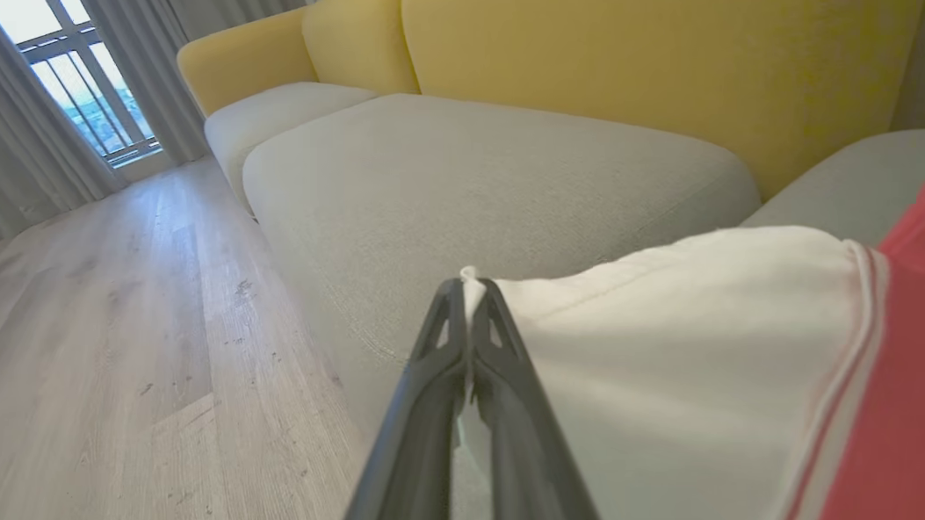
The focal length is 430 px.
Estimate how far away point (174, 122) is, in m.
2.79
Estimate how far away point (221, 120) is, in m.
1.74
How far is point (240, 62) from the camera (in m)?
2.12
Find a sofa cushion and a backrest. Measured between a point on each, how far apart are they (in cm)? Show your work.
Sofa cushion: pixel (414, 187), depth ≈ 61.8 cm
Backrest: pixel (714, 31), depth ≈ 55.9 cm
Difference in the image plane ≈ 45.2 cm
Depth difference = 61.8 − 55.9 = 5.9 cm
Total distance = √(difference in the image plane² + depth difference²) = √(45.2² + 5.9²) = 45.6 cm
